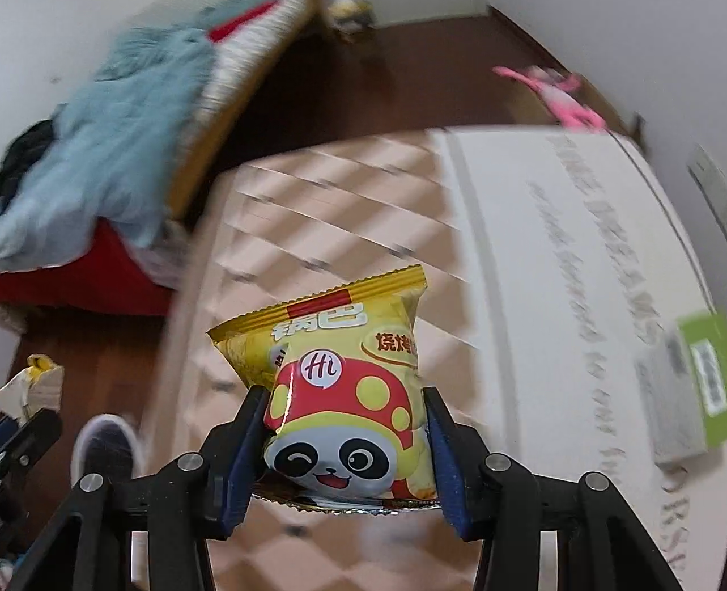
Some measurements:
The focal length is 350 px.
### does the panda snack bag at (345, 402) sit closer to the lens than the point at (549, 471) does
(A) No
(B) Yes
(B) Yes

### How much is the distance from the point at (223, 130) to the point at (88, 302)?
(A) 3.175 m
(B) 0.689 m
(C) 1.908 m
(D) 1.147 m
(B) 0.689 m

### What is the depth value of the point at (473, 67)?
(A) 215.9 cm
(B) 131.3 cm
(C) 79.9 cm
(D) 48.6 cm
(B) 131.3 cm

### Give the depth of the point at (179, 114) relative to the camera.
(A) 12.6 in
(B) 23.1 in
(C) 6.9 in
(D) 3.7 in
(B) 23.1 in

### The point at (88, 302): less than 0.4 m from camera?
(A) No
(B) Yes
(A) No

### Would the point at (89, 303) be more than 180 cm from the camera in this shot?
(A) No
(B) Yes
(A) No

